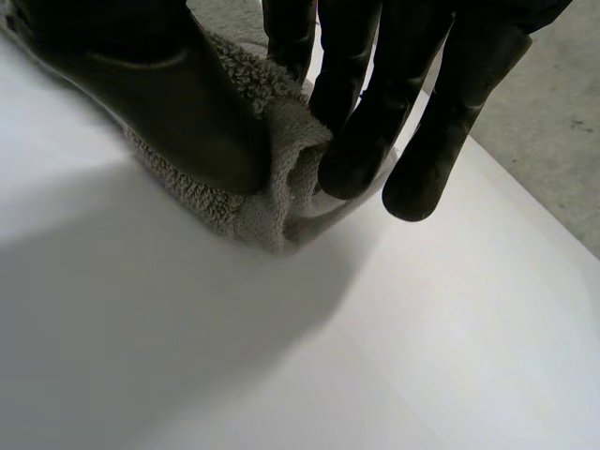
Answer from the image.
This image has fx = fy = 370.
point 539,40 distance from viewpoint:
20 inches
camera range to point 571,186:
21 inches
point 532,176 z distance from camera:
22 inches
lens-to-point 592,221 distance:
21 inches
depth at point 537,211:
20 inches
farther from camera (point 569,419 vs point 592,172):
point 592,172
3D distance between point 592,221 and point 592,172:
3 inches
